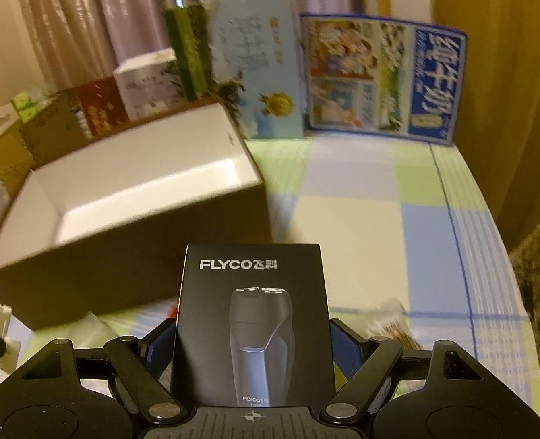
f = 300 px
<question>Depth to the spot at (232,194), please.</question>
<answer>It's 25.2 cm away.</answer>
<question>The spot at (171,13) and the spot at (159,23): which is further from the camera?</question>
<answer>Probably the spot at (159,23).</answer>
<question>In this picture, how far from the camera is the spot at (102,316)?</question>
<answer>The spot at (102,316) sits about 30.4 cm away.</answer>
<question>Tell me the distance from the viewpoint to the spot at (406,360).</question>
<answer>Depth: 8.0 cm.</answer>
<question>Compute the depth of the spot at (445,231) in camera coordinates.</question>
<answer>Maybe 34.7 cm.</answer>
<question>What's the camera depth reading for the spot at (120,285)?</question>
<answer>28.1 cm or so.</answer>
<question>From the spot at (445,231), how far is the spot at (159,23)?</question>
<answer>~147.3 cm</answer>
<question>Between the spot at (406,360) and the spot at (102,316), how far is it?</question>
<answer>Close to 33.8 cm.</answer>
